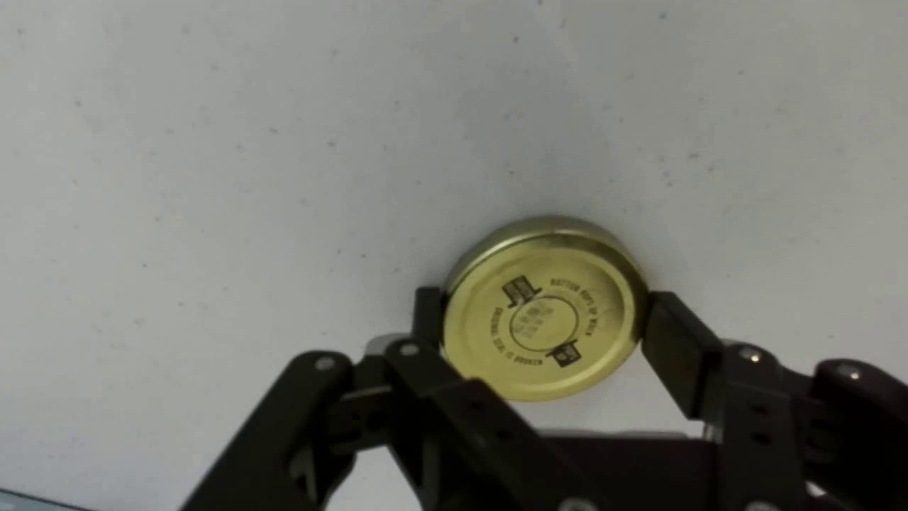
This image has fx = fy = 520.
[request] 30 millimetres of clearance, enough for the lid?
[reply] No.
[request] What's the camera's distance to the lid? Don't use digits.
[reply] One hundred sixty-one millimetres.
